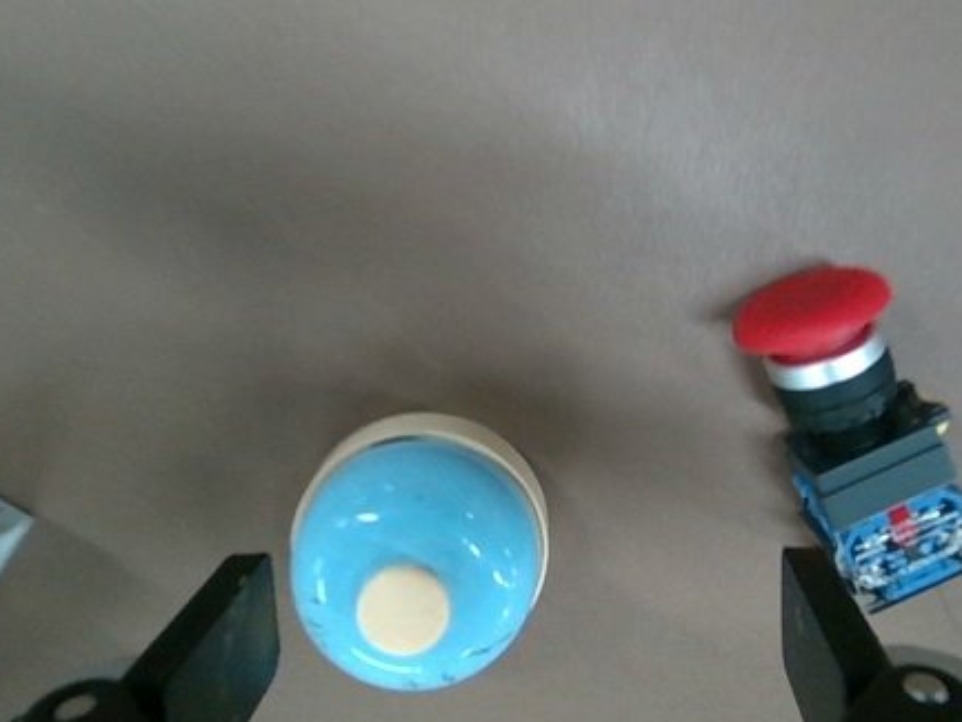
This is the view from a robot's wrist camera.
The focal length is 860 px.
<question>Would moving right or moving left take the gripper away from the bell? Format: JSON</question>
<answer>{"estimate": "right"}</answer>
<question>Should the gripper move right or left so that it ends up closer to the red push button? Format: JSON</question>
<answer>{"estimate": "right"}</answer>
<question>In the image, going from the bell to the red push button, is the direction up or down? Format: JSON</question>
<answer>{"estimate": "up"}</answer>
